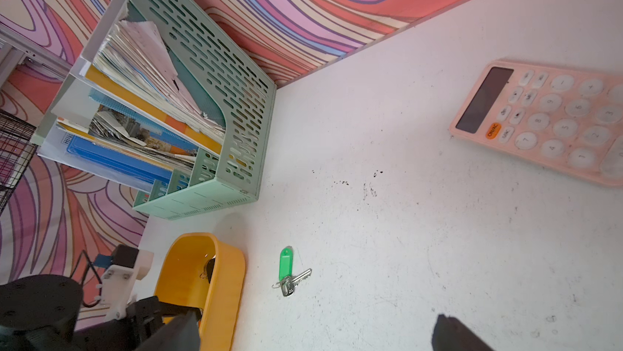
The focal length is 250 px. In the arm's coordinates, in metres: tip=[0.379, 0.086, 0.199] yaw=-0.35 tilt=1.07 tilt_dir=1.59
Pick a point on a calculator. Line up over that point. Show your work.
Calculator: at (586, 123)
Going straight down, the gripper lands at: (430, 335)
Gap right in the image ≈ 0.160 m
Gap up in the image ≈ 0.149 m
Image right, in the arm's axes = (cos(yaw), sin(yaw)) = (cos(-0.35), sin(-0.35)) = (0.939, -0.343)
Image up, in the arm's axes = (-sin(yaw), cos(yaw)) = (0.343, 0.939)
Move = gap right × image right + gap up × image up = 0.160 × (0.939, -0.343) + 0.149 × (0.343, 0.939) = (0.201, 0.085) m
Goal = tip + move = (0.379, 0.086) + (0.201, 0.085) = (0.580, 0.171) m
Distance to move = √(0.201² + 0.085²) = 0.218 m
Lined up already (within 0.02 m)? 0.218 ≥ 0.02, so no
